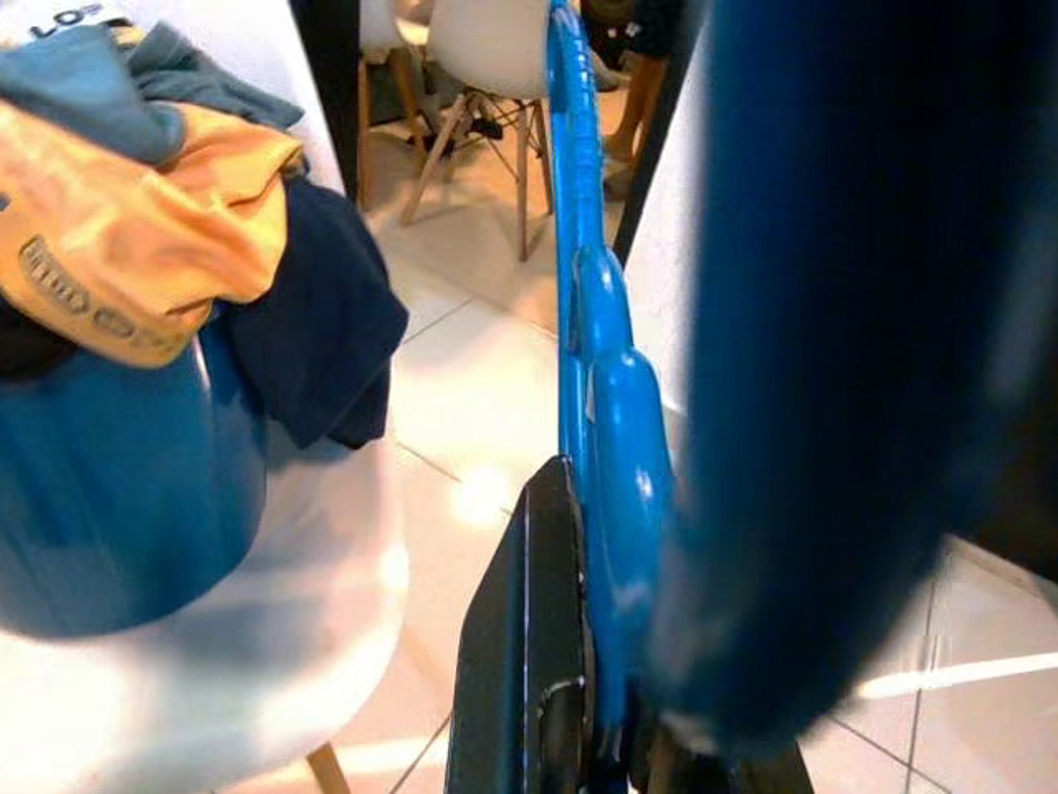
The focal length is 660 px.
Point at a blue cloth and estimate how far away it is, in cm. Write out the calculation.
Location: (314, 343)
Edges: (282, 423), (370, 234)
Span in pixels = √((370 − 282)² + (423 − 234)²) = 208 px
Real span ≈ 13.1 cm
Depth = focal length × real span ÷ span in pixels = 660 × 13.1 ÷ 208 = 41.6 cm
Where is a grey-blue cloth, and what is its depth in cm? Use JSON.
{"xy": [68, 78], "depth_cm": 28.9}
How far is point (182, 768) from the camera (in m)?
0.43
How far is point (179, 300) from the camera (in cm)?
27.5
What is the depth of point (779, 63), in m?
0.07
